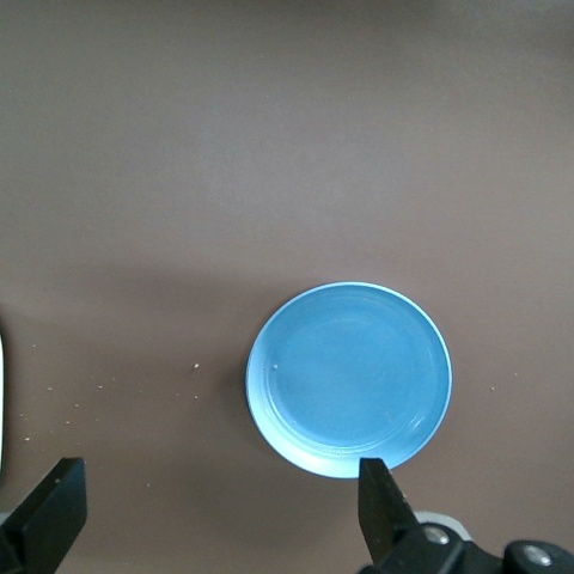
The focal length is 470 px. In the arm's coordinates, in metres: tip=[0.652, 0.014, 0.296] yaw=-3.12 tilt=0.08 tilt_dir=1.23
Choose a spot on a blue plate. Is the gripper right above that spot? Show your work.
Blue plate: at (348, 373)
Going straight down, the gripper lands at: (251, 303)
Gap right in the image ~ 0.096 m
Gap up in the image ~ -0.073 m
Image right, in the arm's axes = (cos(yaw), sin(yaw)) = (cos(-3.12), sin(-3.12)) = (-1.000, -0.022)
Image up, in the arm's axes = (-sin(yaw), cos(yaw)) = (0.022, -1.000)
Move = gap right * image right + gap up * image up = 0.096 * (-1.000, -0.022) + (-0.073) * (0.022, -1.000) = (-0.098, 0.071) m
New position = tip + move = (0.652, 0.014) + (-0.098, 0.071) = (0.554, 0.085) m
Distance to move = sqrt((-0.098)**2 + 0.071**2) = 0.121 m
Lined up (within 0.02 m)? 0.121 >= 0.02, so no
